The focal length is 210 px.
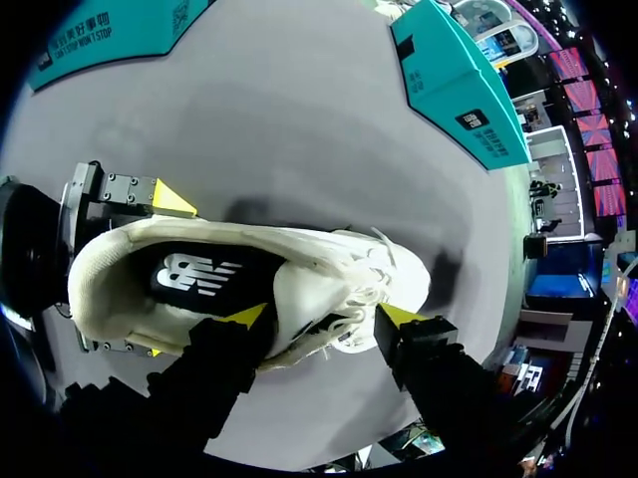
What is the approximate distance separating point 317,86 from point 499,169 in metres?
0.675

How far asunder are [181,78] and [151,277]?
0.203 meters

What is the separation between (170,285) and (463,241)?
43.2 cm

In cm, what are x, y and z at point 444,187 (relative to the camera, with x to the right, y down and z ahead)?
(20.6, -7.0, 31.4)

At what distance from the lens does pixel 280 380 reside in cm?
17.9

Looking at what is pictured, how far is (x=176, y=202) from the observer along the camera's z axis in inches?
4.84

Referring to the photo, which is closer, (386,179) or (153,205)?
(153,205)

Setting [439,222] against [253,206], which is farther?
[439,222]

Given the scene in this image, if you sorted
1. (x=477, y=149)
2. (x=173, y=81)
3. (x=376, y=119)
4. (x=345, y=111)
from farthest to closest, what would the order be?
1. (x=477, y=149)
2. (x=376, y=119)
3. (x=345, y=111)
4. (x=173, y=81)

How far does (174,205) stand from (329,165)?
155mm

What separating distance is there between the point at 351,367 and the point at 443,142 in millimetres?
400

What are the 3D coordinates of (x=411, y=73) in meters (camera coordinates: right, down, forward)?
(0.157, -0.279, 0.278)

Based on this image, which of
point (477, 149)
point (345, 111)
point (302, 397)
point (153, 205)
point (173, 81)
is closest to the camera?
point (153, 205)

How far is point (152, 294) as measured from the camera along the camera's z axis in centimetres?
10.7

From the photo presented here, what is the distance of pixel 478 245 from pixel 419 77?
0.360m

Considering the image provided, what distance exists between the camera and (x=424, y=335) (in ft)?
0.218

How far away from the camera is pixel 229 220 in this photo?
0.171 metres

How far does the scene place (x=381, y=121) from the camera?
25.7cm

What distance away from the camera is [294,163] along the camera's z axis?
0.658 feet

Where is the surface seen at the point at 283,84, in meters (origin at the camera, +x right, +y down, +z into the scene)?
(-0.046, -0.165, 0.197)

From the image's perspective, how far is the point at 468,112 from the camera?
0.845 feet

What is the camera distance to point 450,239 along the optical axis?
31.4 centimetres

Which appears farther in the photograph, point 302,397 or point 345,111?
point 345,111
